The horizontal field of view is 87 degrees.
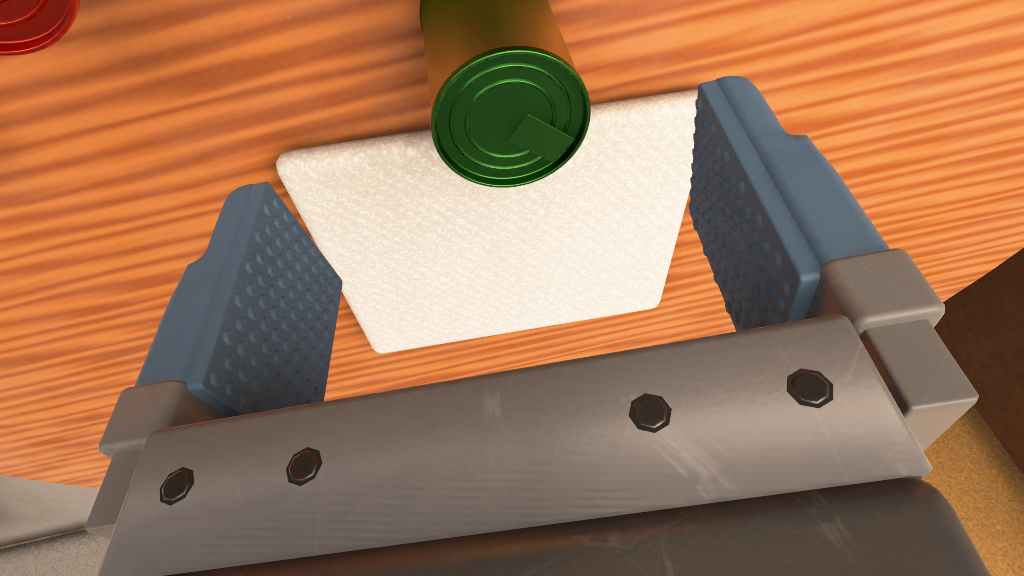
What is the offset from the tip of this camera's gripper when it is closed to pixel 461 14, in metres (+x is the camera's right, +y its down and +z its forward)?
(-0.015, -0.082, 0.075)

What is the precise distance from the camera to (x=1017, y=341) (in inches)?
56.96

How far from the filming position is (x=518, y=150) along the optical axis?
219 millimetres

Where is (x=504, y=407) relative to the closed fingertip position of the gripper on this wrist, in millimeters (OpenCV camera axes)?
(4, 37, -63)

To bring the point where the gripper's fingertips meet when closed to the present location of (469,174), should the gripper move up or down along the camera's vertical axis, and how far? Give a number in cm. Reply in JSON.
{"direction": "up", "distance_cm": 2.5}

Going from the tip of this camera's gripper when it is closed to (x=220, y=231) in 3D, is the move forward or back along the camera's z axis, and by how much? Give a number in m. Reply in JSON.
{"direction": "back", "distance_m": 0.018}

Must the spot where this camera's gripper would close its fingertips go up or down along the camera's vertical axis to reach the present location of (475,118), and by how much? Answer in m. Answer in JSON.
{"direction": "up", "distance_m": 0.043}

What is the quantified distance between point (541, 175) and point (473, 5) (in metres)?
0.070

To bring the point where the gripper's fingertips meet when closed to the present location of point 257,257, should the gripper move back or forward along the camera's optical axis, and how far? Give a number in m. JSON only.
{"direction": "back", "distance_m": 0.019}

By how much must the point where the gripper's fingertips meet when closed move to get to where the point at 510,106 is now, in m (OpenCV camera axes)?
(0.004, -0.047, 0.073)

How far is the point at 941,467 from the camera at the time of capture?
5.614ft

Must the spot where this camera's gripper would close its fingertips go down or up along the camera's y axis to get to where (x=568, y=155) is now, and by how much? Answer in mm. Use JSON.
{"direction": "up", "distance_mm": 33}

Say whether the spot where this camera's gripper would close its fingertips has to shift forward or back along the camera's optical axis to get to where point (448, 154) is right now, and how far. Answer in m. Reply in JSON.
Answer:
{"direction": "forward", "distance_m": 0.086}

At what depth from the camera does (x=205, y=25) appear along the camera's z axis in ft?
0.801

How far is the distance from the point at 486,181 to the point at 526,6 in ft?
0.224

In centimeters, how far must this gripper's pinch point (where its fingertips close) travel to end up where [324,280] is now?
4.8

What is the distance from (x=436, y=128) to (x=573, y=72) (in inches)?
2.16

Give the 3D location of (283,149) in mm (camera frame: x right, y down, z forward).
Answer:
(-128, -78, 302)

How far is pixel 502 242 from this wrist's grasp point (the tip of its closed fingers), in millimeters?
235

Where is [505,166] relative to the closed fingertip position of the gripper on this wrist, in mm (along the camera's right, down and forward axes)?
(2, -29, 96)
